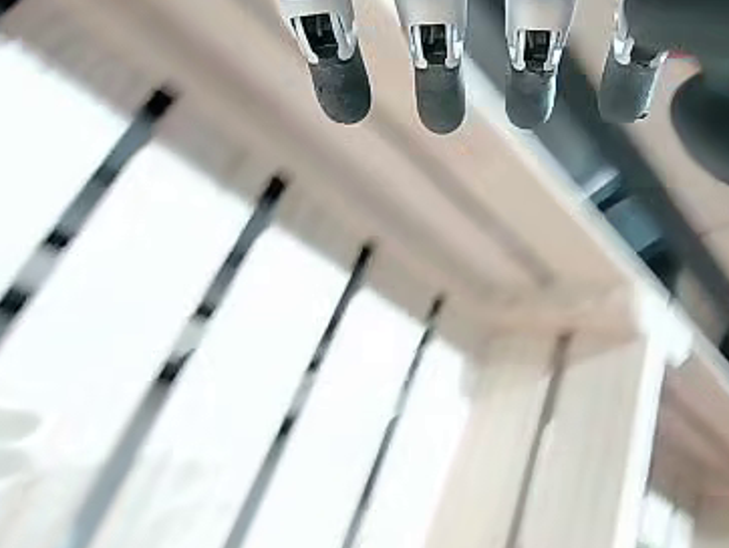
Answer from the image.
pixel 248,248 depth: 392 millimetres.
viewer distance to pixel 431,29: 144 millimetres.
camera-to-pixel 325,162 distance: 413 millimetres.
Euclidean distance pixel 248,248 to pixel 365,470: 165 millimetres.
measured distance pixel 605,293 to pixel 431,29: 325 millimetres.
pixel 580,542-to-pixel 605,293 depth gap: 67 millimetres.
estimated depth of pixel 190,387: 367 millimetres.
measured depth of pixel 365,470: 430 millimetres.
